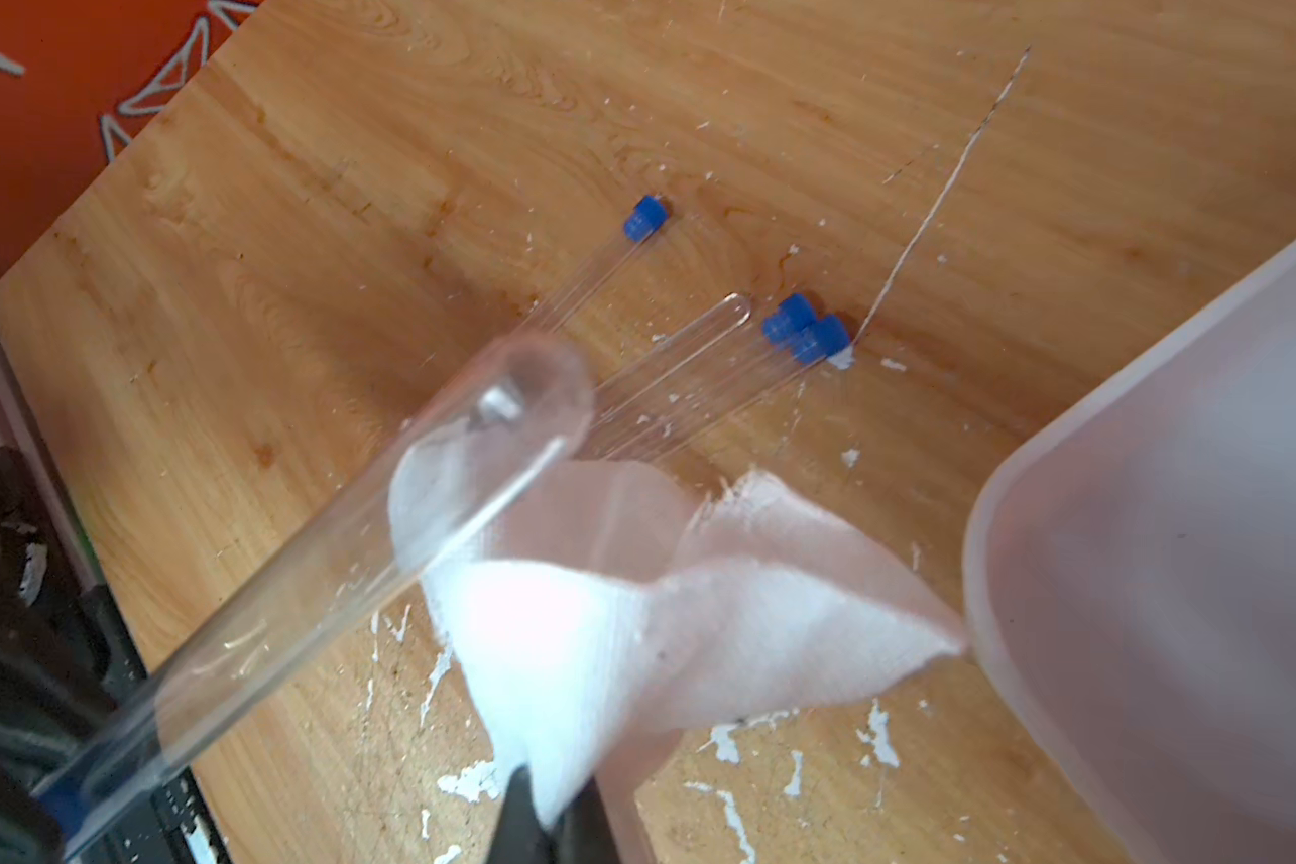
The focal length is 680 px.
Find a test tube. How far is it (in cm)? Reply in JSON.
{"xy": [550, 314], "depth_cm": 36.4}
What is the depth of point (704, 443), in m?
0.31
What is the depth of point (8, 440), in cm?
48.0
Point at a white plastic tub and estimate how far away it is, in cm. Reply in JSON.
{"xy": [1256, 544], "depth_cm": 22.7}
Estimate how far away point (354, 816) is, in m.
0.30
